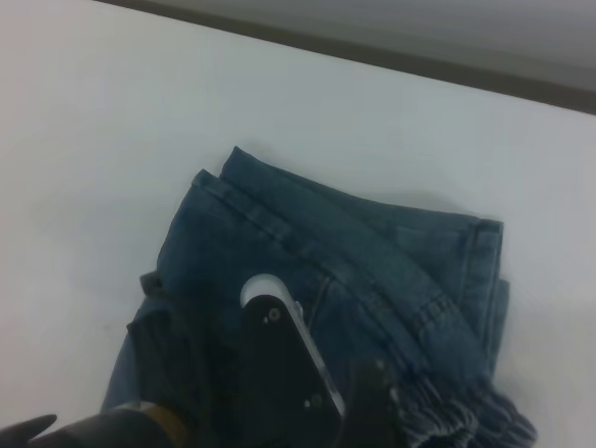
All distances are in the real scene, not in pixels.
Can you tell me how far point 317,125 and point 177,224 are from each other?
134mm

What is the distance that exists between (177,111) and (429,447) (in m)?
0.323

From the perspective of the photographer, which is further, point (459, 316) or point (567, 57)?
point (567, 57)

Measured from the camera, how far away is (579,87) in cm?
53.5

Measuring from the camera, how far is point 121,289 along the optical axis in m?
0.485

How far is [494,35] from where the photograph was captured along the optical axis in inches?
19.96

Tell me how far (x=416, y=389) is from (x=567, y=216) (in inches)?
6.33

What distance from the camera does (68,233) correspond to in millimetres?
506

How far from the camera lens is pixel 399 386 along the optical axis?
41.2 centimetres

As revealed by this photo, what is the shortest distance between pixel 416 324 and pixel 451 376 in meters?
0.040

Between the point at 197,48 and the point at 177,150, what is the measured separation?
0.093m

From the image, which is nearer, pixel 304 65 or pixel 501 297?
pixel 501 297

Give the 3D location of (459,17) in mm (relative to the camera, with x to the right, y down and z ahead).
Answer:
(127, -162, 497)

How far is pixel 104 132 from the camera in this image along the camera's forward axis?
526mm

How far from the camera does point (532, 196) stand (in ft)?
1.468

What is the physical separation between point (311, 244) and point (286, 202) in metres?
0.041

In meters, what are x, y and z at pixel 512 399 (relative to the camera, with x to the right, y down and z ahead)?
(0.143, 0.117, 0.418)

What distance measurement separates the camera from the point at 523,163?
0.455m

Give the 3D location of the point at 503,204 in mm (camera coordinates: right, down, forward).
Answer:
(147, -14, 450)

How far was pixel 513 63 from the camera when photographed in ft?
1.754

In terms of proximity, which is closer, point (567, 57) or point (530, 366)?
point (530, 366)
